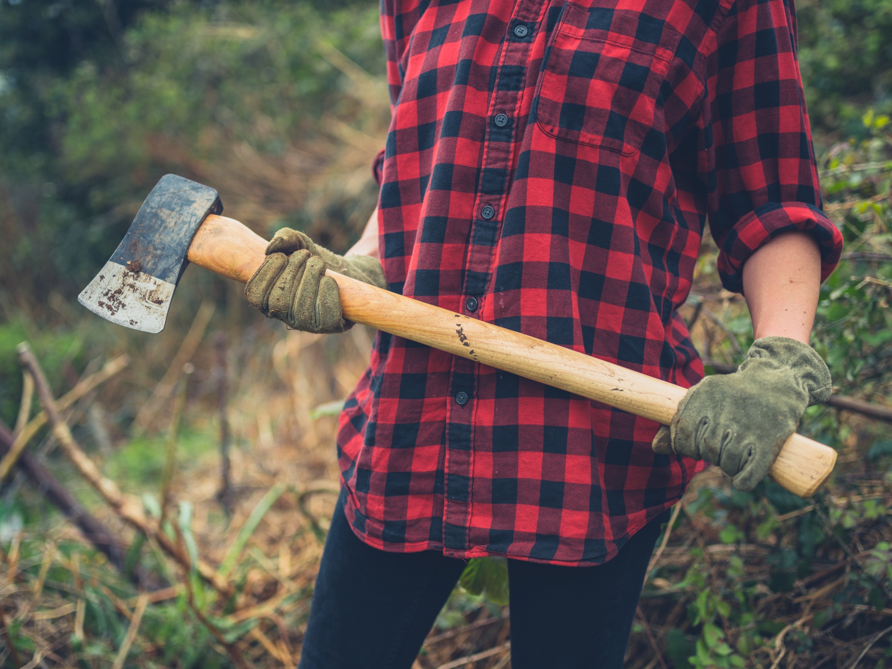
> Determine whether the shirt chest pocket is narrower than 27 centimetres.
yes
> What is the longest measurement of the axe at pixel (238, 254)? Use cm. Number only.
70.2
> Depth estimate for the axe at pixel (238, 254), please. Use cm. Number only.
67.0
